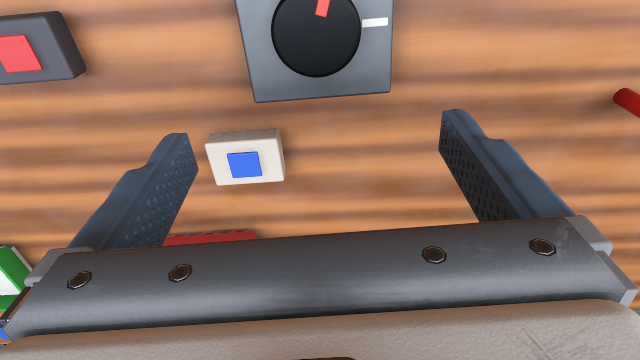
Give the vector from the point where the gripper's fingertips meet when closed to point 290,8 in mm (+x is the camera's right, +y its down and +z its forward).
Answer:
(-18, -102, 89)

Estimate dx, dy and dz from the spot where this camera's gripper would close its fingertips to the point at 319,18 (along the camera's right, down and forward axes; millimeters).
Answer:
(2, -96, 93)

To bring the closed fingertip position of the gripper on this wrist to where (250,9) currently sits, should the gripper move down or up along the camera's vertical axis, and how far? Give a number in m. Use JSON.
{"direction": "up", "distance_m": 0.111}

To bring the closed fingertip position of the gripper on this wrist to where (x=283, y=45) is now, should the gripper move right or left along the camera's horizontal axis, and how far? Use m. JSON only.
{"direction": "left", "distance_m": 0.025}

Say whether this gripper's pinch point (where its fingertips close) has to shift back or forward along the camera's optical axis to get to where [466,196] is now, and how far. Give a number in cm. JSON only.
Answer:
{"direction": "back", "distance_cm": 3.0}

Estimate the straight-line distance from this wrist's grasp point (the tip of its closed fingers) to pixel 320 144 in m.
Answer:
0.207

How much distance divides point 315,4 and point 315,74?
4.9 centimetres

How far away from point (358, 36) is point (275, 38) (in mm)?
60

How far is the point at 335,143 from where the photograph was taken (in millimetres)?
369

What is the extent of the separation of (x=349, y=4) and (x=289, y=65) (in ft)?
0.199

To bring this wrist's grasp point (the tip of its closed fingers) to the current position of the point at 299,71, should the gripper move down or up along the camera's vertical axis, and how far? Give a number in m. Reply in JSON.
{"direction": "up", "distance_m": 0.066}

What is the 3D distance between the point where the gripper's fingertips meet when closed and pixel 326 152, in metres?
0.213

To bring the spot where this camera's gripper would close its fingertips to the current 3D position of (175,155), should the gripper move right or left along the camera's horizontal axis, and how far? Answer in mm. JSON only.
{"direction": "left", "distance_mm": 56}

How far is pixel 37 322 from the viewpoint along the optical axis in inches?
2.59

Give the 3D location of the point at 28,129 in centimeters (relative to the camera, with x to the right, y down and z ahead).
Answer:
(-28.7, -5.0, 35.7)

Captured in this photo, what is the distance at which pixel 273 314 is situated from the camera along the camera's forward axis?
64 mm

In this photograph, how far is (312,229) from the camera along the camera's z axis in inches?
17.25

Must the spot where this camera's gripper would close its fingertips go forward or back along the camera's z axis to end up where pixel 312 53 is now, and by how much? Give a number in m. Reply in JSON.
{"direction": "forward", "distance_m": 0.107}

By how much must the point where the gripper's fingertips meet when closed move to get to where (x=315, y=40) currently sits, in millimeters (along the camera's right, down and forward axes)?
(-1, -84, 102)

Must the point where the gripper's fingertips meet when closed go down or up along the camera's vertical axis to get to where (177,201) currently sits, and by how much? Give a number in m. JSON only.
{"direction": "down", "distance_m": 0.026}
